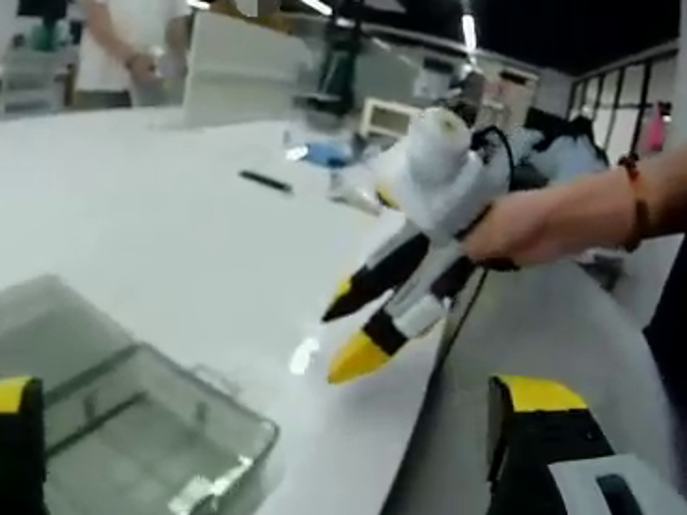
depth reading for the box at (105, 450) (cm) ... 20.1
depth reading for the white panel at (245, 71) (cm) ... 122.1
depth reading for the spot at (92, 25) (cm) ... 105.8
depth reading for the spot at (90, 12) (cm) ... 103.0
